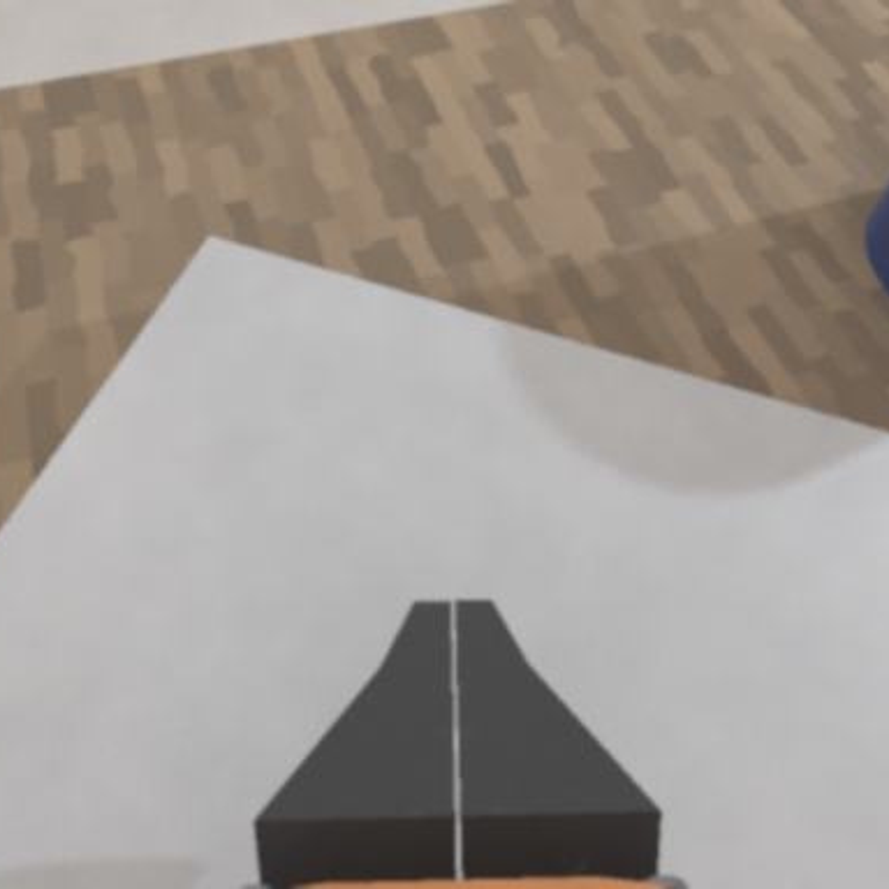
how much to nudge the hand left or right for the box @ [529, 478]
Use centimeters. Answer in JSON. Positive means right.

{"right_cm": 1.9}

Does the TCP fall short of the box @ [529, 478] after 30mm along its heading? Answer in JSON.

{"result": true}

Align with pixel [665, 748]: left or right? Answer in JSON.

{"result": "right"}

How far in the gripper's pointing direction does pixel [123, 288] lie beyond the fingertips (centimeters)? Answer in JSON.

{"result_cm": 13.3}

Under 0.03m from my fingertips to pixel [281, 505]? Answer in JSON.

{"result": false}

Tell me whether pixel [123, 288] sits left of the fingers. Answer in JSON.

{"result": true}

